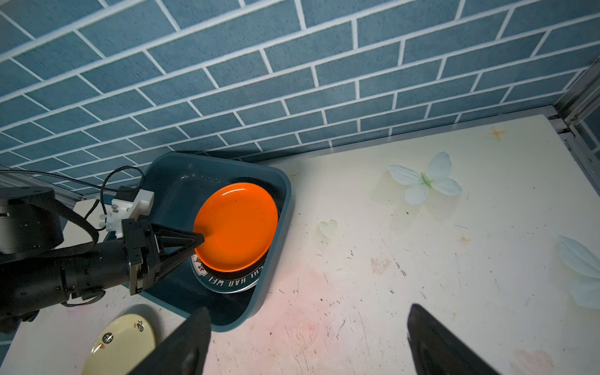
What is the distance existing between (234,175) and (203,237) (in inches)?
5.53

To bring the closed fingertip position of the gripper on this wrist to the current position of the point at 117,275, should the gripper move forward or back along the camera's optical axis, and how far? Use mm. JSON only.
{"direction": "forward", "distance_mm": 152}

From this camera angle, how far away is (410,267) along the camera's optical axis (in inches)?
12.81

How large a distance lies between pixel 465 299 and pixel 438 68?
31.8 cm

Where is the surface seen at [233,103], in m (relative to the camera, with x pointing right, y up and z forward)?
(-0.119, 0.146, 0.364)

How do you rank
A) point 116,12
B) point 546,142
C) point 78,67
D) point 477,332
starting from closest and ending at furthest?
point 116,12, point 477,332, point 78,67, point 546,142

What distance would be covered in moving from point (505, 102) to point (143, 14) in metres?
0.576

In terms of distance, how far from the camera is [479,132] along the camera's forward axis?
1.262ft

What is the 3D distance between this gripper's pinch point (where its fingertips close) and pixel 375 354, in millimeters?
271

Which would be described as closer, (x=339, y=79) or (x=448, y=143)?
(x=339, y=79)

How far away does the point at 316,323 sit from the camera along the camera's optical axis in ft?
1.072

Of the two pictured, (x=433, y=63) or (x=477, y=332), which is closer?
(x=477, y=332)

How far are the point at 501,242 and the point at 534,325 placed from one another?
0.099 m

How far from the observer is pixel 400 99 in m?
0.369

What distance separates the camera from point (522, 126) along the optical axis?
371 mm

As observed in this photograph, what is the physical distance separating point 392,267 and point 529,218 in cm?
21.1

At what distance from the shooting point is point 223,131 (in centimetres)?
42.0

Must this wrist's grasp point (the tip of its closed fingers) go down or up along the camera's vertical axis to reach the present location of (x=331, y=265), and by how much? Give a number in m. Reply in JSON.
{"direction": "down", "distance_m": 0.062}

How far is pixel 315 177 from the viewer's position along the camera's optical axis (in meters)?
0.432

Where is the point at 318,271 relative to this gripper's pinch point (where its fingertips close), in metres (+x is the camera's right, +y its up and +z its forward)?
(0.027, -0.072, 0.262)

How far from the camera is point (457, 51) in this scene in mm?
300

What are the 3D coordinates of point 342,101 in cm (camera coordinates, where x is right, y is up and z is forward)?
(7.0, 15.1, 36.8)

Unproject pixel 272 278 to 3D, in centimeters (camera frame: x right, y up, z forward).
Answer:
(-5.2, -13.8, 37.0)

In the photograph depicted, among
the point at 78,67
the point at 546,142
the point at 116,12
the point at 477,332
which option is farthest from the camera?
the point at 546,142

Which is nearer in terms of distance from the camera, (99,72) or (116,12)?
(116,12)

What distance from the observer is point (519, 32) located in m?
0.282

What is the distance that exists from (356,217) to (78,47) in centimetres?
46.5
